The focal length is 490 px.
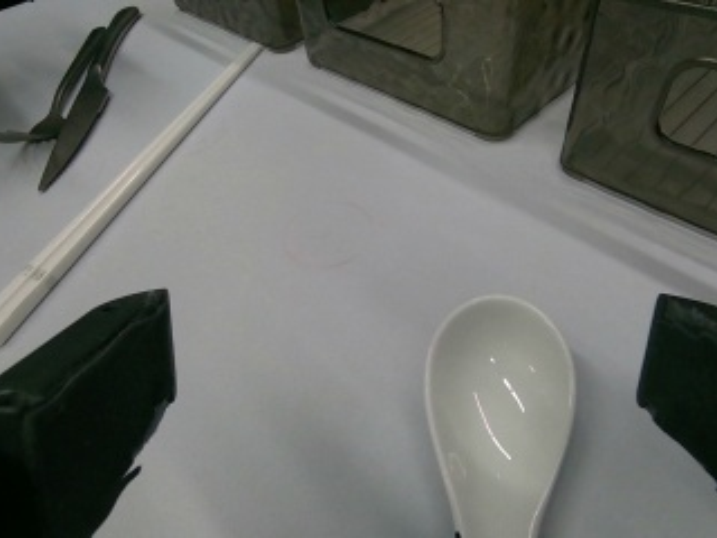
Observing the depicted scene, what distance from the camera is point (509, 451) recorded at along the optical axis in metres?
0.14

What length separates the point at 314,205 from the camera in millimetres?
224

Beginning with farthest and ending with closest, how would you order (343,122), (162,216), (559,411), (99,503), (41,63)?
1. (41,63)
2. (343,122)
3. (162,216)
4. (559,411)
5. (99,503)

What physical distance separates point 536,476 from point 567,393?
25 mm

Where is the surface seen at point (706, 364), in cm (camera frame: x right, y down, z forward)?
(5.4, 1.5, 7.5)

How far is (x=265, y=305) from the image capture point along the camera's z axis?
0.19m

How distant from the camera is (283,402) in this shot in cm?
16.2

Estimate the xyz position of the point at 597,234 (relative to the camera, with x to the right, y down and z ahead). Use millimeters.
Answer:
(93, -14, 190)

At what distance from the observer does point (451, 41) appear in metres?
0.22

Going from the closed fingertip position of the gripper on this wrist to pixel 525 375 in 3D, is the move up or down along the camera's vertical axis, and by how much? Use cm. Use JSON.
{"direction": "down", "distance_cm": 2.6}

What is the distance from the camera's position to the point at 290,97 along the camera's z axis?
287 millimetres

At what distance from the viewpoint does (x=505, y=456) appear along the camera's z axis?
14.2cm

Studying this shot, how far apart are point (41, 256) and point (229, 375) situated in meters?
0.12

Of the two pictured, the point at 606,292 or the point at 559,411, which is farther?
the point at 606,292

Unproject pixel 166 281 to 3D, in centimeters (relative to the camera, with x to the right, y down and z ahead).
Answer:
(-8.1, 0.5, 20.5)

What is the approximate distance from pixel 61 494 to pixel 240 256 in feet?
0.51

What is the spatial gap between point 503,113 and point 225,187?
0.451 ft

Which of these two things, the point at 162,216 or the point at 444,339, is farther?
the point at 162,216

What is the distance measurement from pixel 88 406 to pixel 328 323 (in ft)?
0.40

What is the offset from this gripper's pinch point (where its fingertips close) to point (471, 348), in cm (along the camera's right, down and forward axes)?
(2.7, 1.8, 3.9)

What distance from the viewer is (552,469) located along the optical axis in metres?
0.13

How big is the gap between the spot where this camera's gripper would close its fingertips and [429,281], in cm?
7.6

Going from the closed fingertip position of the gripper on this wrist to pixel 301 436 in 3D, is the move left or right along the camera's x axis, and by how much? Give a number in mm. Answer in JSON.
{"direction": "left", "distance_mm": 26}

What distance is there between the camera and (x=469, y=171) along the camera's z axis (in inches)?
8.82

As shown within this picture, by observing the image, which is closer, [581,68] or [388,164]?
[581,68]

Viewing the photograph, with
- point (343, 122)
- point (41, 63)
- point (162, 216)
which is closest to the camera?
point (162, 216)

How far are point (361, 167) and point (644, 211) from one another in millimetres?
123
